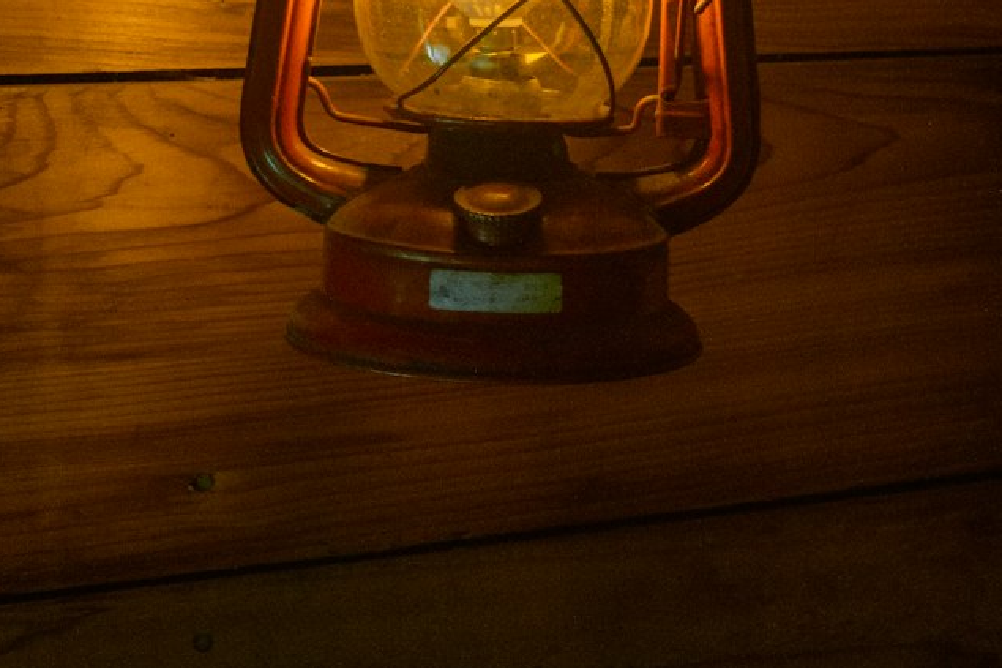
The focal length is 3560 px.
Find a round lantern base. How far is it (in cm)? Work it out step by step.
Location: (496, 270)
Endpoints: (324, 262), (665, 280)
Apparent size = √((665 − 324)² + (280 − 262)²) = 341 px
Real size ≈ 8.6 cm
Depth = focal length × real size ÷ apparent size = 3560 × 8.6 ÷ 341 = 89.8 cm
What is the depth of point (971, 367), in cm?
118.8
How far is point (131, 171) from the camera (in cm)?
105.4
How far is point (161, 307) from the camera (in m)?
1.060
